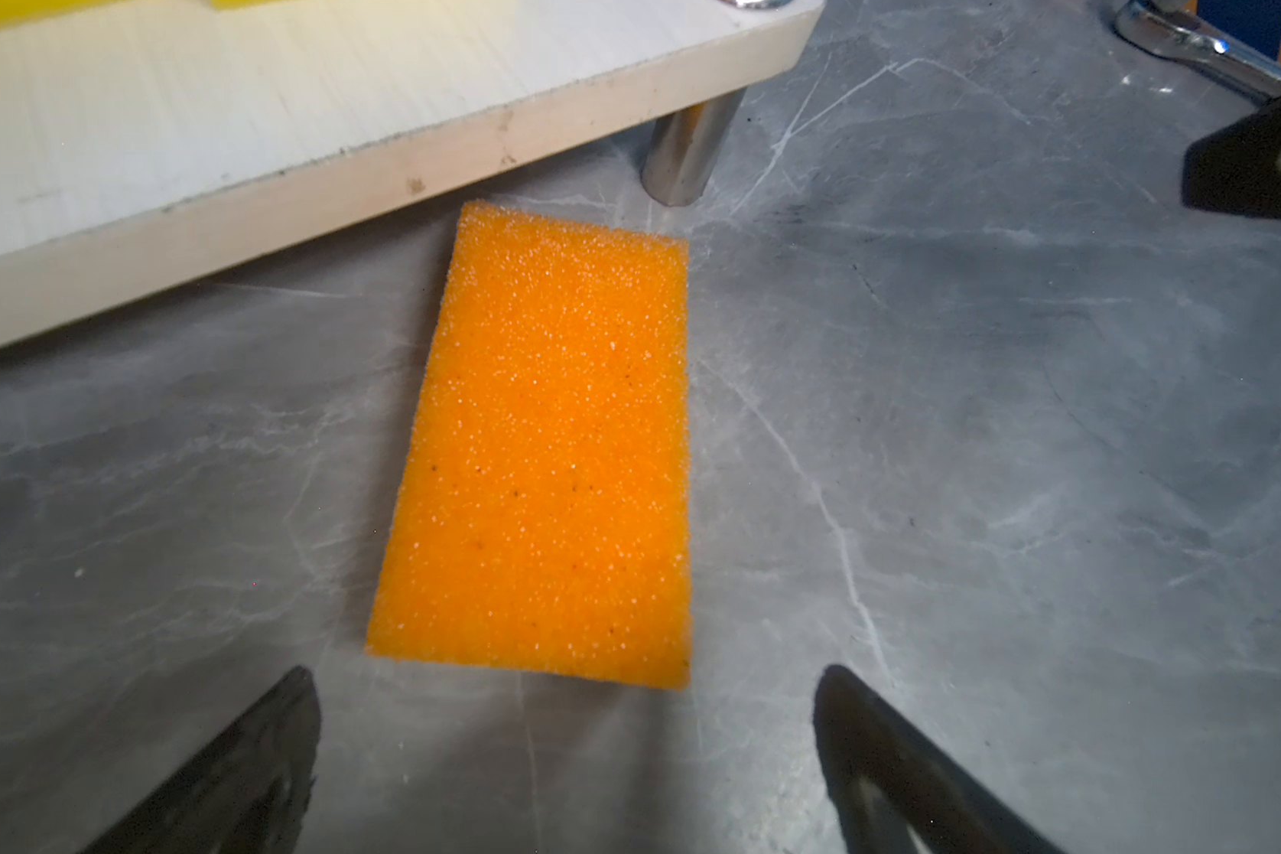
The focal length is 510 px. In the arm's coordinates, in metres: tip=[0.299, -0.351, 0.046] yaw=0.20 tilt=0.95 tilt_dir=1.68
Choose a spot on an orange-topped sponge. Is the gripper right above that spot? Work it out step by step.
Orange-topped sponge: pixel (539, 539)
Spot straight below the gripper: (548, 699)
Error right in the picture ~ -0.004 m
Error up in the picture ~ 0.030 m
Picture right, in the arm's axes = (cos(yaw), sin(yaw)) = (cos(0.20), sin(0.20)) = (0.980, 0.199)
Picture up, in the arm's axes = (-sin(yaw), cos(yaw)) = (-0.199, 0.980)
Move = error right * picture right + error up * picture up = -0.004 * (0.980, 0.199) + 0.030 * (-0.199, 0.980) = (-0.010, 0.029) m
New position = tip + move = (0.299, -0.351) + (-0.010, 0.029) = (0.289, -0.322) m
Length of the move = sqrt((-0.010)**2 + 0.029**2) = 0.031 m
Lined up (within 0.02 m)? 0.031 >= 0.02, so no
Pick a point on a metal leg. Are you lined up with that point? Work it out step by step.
Metal leg: pixel (687, 140)
Spot straight below the gripper: (548, 699)
Error right in the picture ~ 0.042 m
Error up in the picture ~ 0.152 m
Picture right, in the arm's axes = (cos(yaw), sin(yaw)) = (cos(0.20), sin(0.20)) = (0.980, 0.199)
Picture up, in the arm's axes = (-sin(yaw), cos(yaw)) = (-0.199, 0.980)
Move = error right * picture right + error up * picture up = 0.042 * (0.980, 0.199) + 0.152 * (-0.199, 0.980) = (0.011, 0.157) m
New position = tip + move = (0.299, -0.351) + (0.011, 0.157) = (0.310, -0.194) m
Length of the move = sqrt(0.011**2 + 0.157**2) = 0.157 m
Lined up (within 0.02 m)? 0.157 >= 0.02, so no
